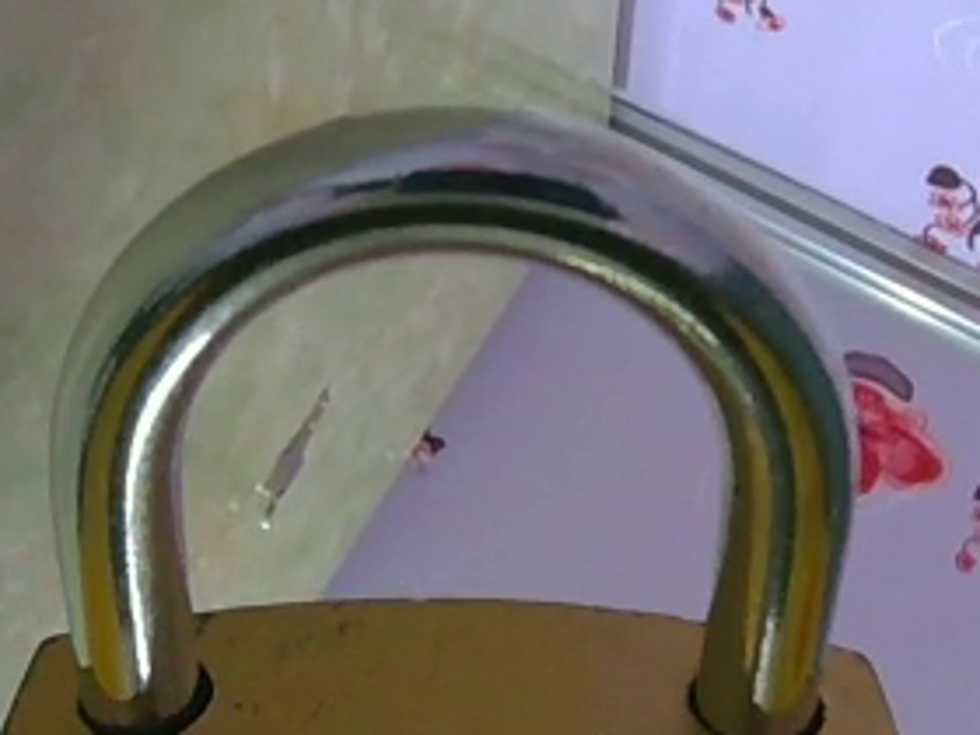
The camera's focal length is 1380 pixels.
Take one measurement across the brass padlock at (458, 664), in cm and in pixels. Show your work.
Physical size: about 4.7 cm
Edges: (33, 664), (866, 664)
Apparent size = 866 - 33 = 833 px
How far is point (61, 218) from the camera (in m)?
0.353
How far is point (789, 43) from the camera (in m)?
0.746
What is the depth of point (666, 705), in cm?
7.5
